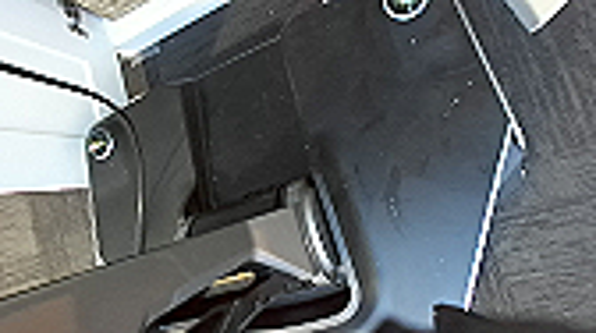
the spot at <37, 164> distance to camera ... 605 mm
straight-line distance the spot at <462, 228> to the spot at <37, 164> ... 744 mm
the spot at <462, 228> z distance from camera ... 363 mm
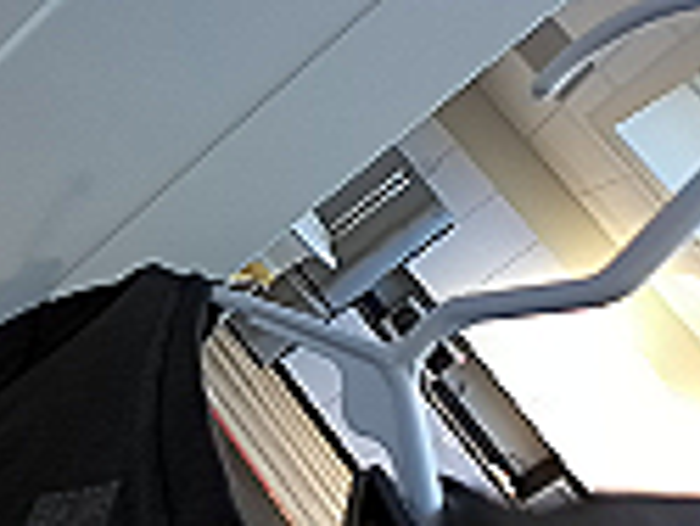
the spot at <327, 142> distance to camera ... 427 mm
straight-line distance the spot at <462, 215> to the spot at <557, 226> ... 681 mm
the spot at <557, 226> z distance from camera ... 3775 mm
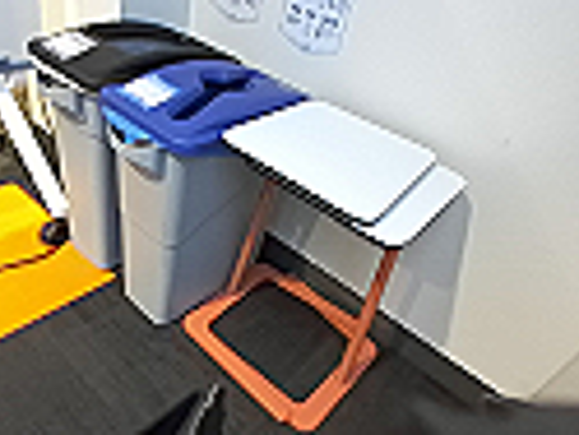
the spot at <400, 43> distance to camera ... 1060 mm
straight-line distance the spot at <331, 326> to the spot at <400, 43> ... 874 mm
the spot at <340, 34> z distance from camera ... 1138 mm
